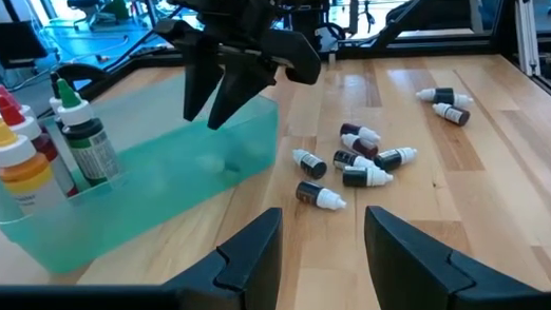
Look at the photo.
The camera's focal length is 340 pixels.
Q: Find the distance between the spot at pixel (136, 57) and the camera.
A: roughly 74.1 cm
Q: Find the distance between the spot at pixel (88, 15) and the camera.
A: roughly 455.2 cm
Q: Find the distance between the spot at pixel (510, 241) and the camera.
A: roughly 25.6 cm
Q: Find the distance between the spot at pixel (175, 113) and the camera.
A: roughly 47.6 cm
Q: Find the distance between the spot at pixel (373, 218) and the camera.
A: roughly 9.4 cm
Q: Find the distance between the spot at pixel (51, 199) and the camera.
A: roughly 29.9 cm
